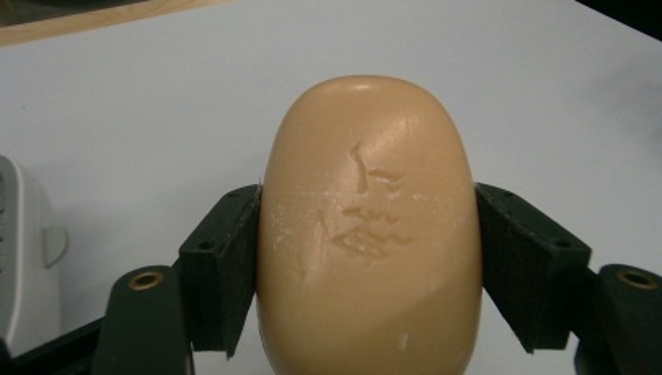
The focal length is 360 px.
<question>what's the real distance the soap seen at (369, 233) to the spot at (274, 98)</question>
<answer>Approx. 23.2 centimetres.</answer>
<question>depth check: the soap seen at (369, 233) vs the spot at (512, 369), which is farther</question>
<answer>The spot at (512, 369).</answer>
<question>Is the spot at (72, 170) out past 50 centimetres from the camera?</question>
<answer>No.</answer>
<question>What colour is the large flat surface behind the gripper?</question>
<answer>White or light grey</answer>
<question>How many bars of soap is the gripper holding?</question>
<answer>It is holding one bar of soap.</answer>
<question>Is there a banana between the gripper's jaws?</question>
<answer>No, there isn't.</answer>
